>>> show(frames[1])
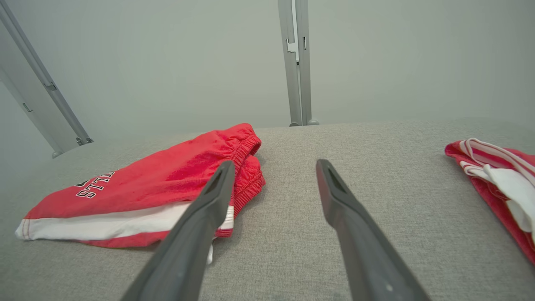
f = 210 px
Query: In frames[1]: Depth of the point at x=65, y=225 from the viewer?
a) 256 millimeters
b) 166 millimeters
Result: a
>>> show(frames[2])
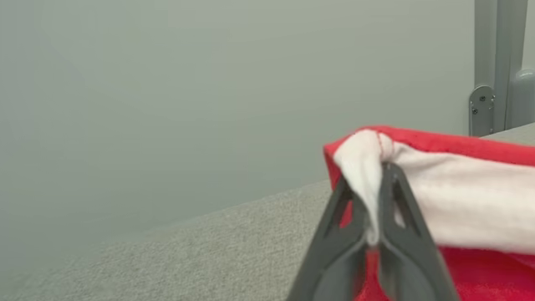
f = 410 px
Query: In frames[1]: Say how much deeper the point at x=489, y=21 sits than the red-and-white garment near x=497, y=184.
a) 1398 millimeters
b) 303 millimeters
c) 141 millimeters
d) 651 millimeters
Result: b
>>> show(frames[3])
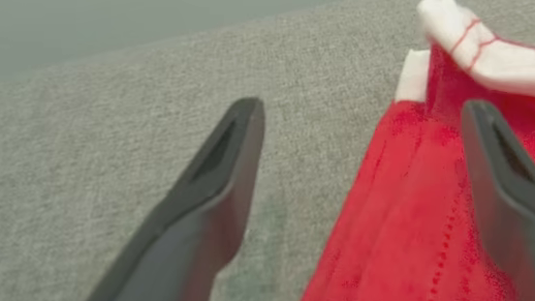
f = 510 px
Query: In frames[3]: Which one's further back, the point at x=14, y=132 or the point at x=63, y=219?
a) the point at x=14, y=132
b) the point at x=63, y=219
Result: a
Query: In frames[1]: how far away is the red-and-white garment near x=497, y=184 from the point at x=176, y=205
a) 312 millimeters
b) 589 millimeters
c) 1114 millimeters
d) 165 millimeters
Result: a
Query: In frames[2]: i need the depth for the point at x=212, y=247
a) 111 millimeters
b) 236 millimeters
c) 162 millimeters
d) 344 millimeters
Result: b
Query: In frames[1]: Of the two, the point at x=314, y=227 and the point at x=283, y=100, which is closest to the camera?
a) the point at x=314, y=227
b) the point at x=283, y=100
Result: a
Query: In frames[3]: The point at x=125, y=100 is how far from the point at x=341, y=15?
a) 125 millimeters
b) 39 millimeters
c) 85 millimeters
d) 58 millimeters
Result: c
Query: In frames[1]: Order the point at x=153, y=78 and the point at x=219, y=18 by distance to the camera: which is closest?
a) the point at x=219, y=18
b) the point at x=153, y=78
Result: a
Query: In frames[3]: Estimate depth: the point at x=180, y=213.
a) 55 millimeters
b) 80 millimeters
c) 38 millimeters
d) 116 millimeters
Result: b
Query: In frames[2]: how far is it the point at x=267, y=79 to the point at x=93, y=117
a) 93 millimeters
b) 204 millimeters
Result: b
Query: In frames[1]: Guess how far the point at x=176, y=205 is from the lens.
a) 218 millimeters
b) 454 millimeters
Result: a
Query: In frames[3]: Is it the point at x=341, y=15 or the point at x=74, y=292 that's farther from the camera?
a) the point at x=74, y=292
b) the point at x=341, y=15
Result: b
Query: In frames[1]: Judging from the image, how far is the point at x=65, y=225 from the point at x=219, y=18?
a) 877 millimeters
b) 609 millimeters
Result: b
